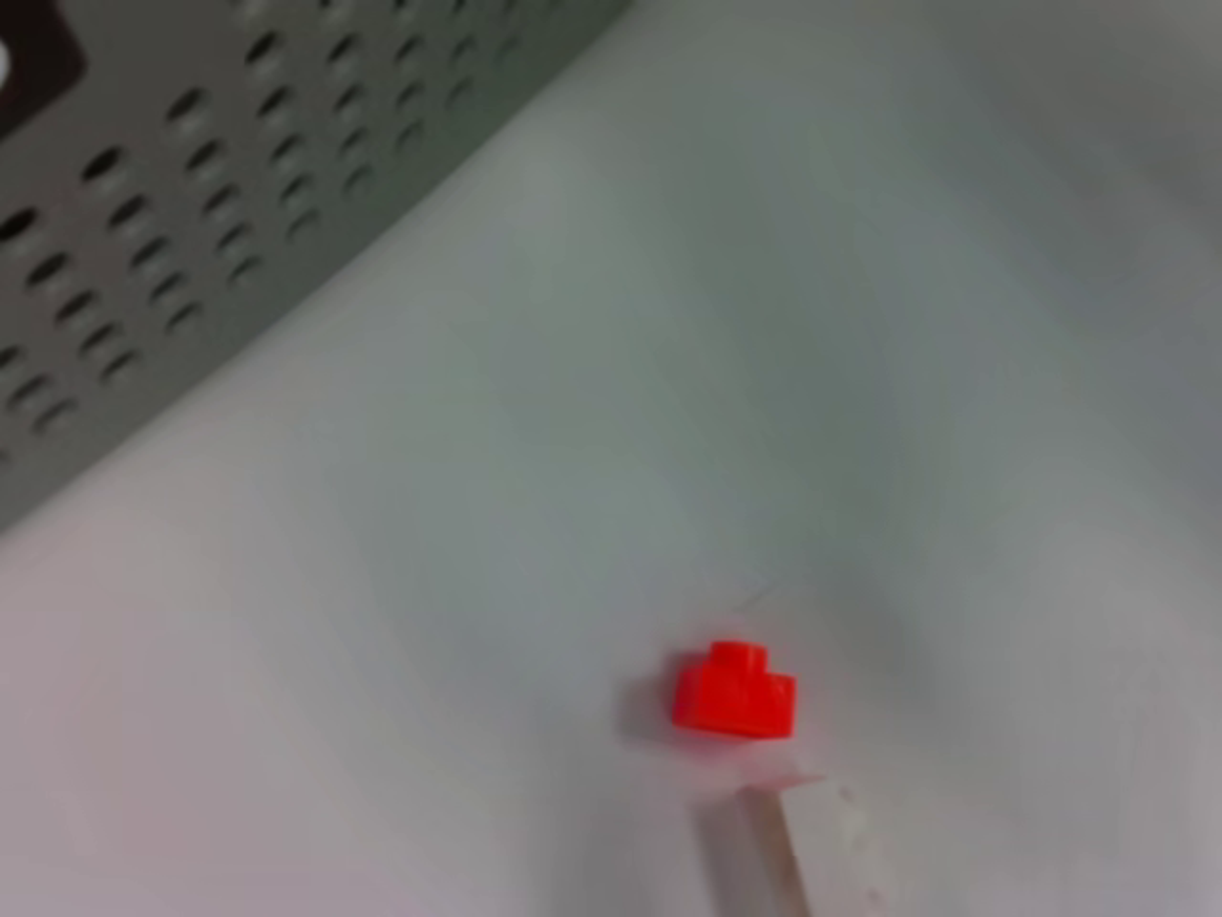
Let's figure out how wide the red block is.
2.0 cm
